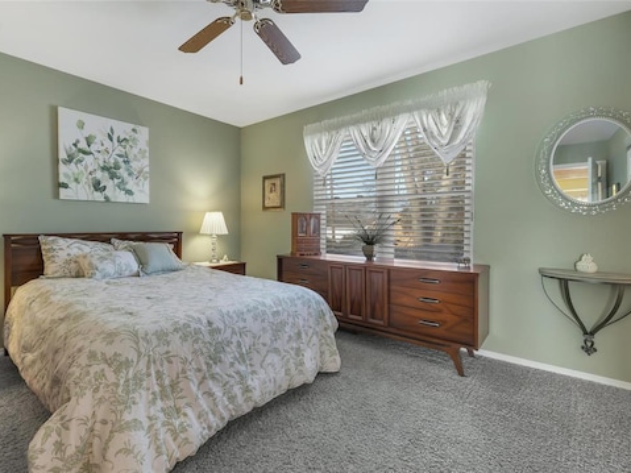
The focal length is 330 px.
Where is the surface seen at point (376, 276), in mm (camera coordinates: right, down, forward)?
(524, 357, 3054)

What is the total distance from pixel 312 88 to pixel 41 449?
3640 mm

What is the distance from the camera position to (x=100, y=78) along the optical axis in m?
3.14

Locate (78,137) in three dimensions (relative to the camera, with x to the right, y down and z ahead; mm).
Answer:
(-2384, -992, 3024)

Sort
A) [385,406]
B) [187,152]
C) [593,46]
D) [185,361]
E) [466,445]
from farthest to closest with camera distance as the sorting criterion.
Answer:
[187,152], [593,46], [385,406], [466,445], [185,361]

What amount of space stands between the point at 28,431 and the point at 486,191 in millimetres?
3715

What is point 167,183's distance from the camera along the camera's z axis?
3909 mm

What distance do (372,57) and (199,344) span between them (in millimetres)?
2788

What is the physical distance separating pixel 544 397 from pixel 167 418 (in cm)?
243

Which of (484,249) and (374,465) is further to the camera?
(484,249)

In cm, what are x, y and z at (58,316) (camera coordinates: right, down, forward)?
(-147, 46, 171)

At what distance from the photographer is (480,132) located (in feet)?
10.2

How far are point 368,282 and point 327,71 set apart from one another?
81.9 inches

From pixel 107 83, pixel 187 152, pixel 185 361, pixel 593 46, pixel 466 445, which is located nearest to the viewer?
pixel 185 361

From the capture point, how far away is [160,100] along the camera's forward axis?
12.3 ft

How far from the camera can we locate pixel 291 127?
428 cm

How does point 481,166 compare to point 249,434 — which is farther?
point 481,166

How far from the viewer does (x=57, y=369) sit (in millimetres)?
1424

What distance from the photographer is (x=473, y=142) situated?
314 centimetres

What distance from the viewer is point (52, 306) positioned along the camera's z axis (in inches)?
73.9

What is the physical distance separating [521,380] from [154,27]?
3.87 m

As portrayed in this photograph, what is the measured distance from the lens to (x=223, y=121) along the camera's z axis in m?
4.58

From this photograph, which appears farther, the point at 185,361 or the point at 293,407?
the point at 293,407
